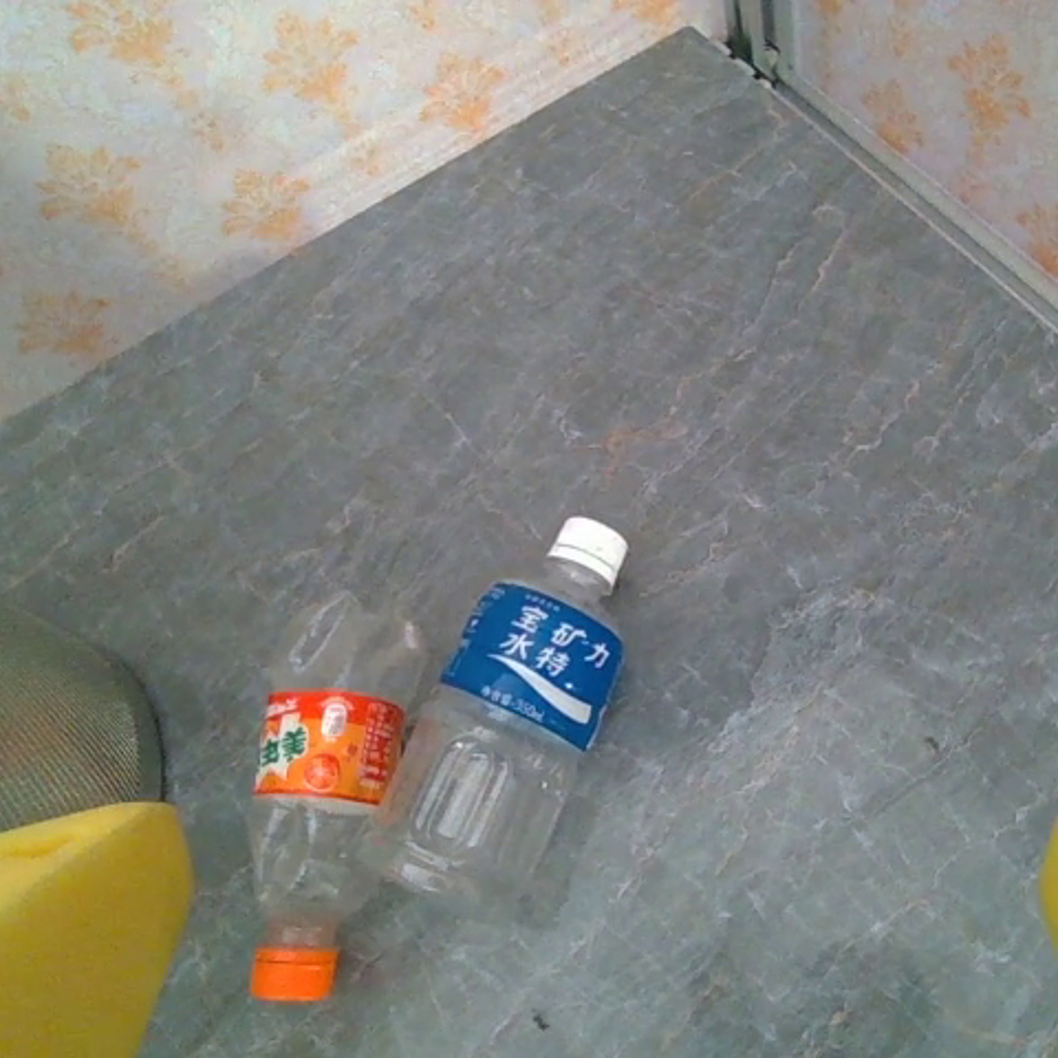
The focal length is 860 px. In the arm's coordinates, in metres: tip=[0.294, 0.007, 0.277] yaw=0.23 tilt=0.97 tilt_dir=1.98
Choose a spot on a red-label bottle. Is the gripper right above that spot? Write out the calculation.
Red-label bottle: pixel (329, 761)
Where the gripper would land: (797, 940)
Error right in the picture ≈ -0.168 m
Error up in the picture ≈ 0.063 m
Picture right, in the arm's axes = (cos(yaw), sin(yaw)) = (cos(0.23), sin(0.23)) = (0.974, 0.228)
Picture up, in the arm's axes = (-sin(yaw), cos(yaw)) = (-0.228, 0.974)
Move = error right × picture right + error up × picture up = -0.168 × (0.974, 0.228) + 0.063 × (-0.228, 0.974) = (-0.178, 0.023) m
Goal = tip + move = (0.294, 0.007) + (-0.178, 0.023) = (0.116, 0.030) m
Length of the move = √((-0.178)² + 0.023²) = 0.179 m
Lined up (within 0.02 m)? 0.179 ≥ 0.02, so no
